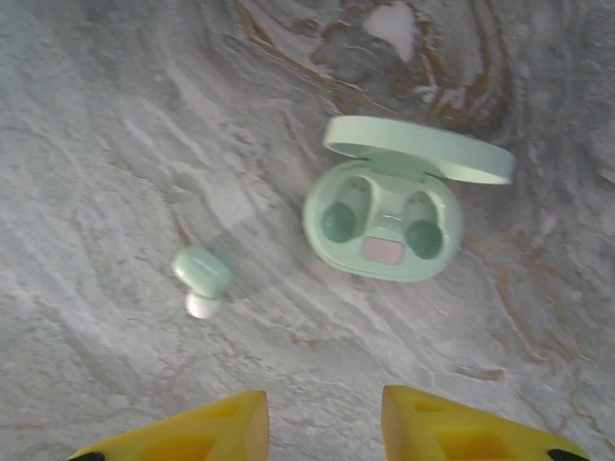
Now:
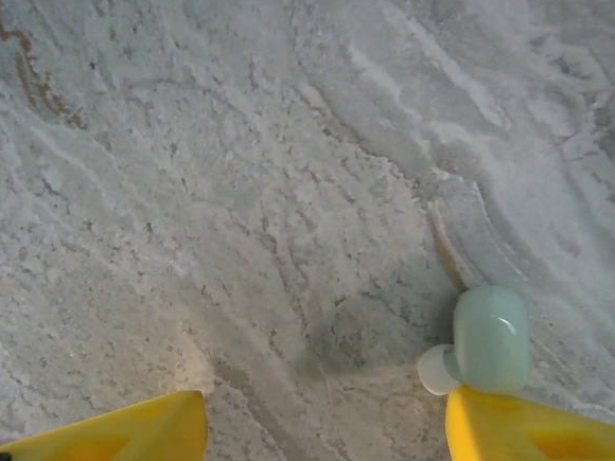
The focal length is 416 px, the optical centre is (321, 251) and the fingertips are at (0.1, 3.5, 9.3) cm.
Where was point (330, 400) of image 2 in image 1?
[117, 327]
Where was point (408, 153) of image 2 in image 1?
[159, 177]
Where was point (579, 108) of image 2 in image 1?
[248, 159]
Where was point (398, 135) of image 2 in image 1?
[153, 167]
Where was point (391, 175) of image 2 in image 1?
[150, 189]
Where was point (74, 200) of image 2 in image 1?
out of view
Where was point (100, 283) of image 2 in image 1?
out of view
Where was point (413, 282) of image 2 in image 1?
[166, 251]
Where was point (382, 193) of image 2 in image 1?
[145, 198]
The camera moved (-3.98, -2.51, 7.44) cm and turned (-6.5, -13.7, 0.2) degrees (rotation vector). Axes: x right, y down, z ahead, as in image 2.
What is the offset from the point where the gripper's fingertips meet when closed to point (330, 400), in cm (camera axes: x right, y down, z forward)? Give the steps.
Match in image 1: (117, 327)
Lens distortion: small
Without the rotation = (117, 327) rotated by (6.5, 13.7, -0.2) degrees = (231, 275)
Parallax in y = 275 − 400 = -125 px
Pixels from centre = 275 − 251 = 24 px
Depth = (focal length × move down − pixels from centre × move ahead) / parallax = (416 × (-2.51) − 24 × 7.44) / (-125) = (-1044.16 − 178.56) / (-125) = -1222.72 / (-125) = 9.8 cm
Right of the camera = (x − centre x) × depth / focal length = (330 − 321) × 9.8 / 416 = 0.2 cm
Down from the camera = (y − centre y) × depth / focal length = (400 − 251) × 9.8 / 416 = 3.5 cm
From the fingertips = (right, down, depth) − fingertips = (0.2, 3.5, 9.8) − (0.1, 3.5, 9.3) = (0.1, 0.0, 0.5) cm
Would the fingertips close on that exact spot? yes
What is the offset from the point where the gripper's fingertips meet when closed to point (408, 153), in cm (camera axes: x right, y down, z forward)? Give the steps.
Match in image 1: (159, 177)
Lens distortion: small
Without the rotation = (159, 177) rotated by (6.5, 13.7, -0.2) degrees = (263, 133)
Parallax in x = 263 − 408 = -145 px
Pixels from centre = 263 − 321 = -58 px
Depth = (focal length × move right − pixels from centre × move ahead) / parallax = (416 × (-3.98) − (-58) × 7.44) / (-145) = (-1655.68 − (-431.52)) / (-145) = -1224.16 / (-145) = 8.4 cm
Right of the camera = (x − centre x) × depth / focal length = (408 − 321) × 8.4 / 416 = 1.8 cm
Down from the camera = (y − centre y) × depth / focal length = (153 − 251) × 8.4 / 416 = -2.0 cm
From the fingertips = (right, down, depth) − fingertips = (1.8, -2.0, 8.4) − (0.1, 3.5, 9.3) = (1.7, -5.5, -0.9) cm
Would the fingertips close on that exact spot? no
